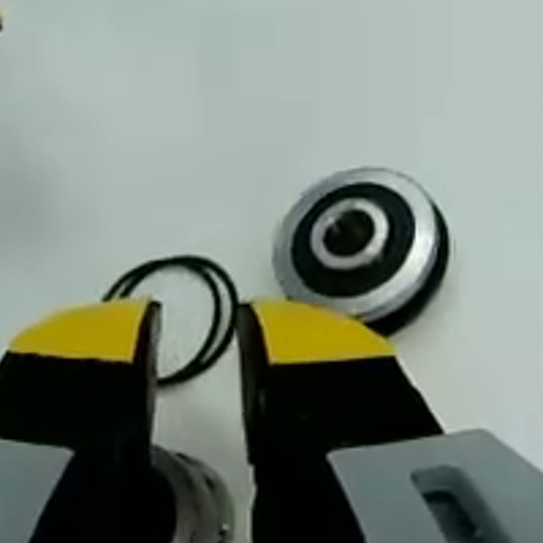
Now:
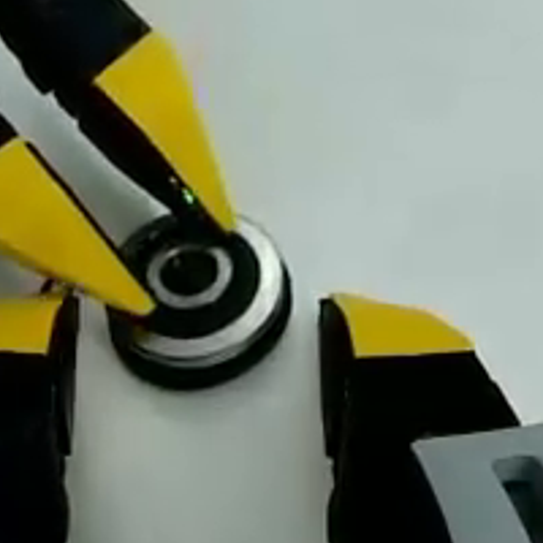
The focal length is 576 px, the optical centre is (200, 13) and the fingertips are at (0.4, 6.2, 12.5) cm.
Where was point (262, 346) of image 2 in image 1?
[427, 288]
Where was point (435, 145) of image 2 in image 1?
[494, 49]
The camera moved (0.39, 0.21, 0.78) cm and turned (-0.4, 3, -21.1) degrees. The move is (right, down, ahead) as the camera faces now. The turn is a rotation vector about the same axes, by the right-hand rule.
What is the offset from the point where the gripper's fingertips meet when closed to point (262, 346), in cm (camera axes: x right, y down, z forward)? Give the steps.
Match in image 1: (427, 288)
Lens distortion: too large to triangulate
Estimated depth ≈ 11.0 cm
Right of the camera ≈ 1.3 cm
Down from the camera ≈ 7.2 cm
From the fingertips = (right, down, depth) - fingertips = (1.3, 7.2, 11.0) - (0.4, 6.2, 12.5) = (0.9, 1.0, -1.5) cm
Would the fingertips close on that exact spot? maybe
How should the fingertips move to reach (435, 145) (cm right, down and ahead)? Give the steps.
Match in image 1: (494, 49)
Lens distortion: too large to triangulate
Estimated depth ≈ 16.7 cm
Right of the camera ≈ 7.4 cm
Down from the camera ≈ 4.1 cm
From the fingertips = (right, down, depth) - fingertips = (7.4, 4.1, 16.7) - (0.4, 6.2, 12.5) = (7.0, -2.1, 4.2) cm
Would the fingertips close on that exact spot? no
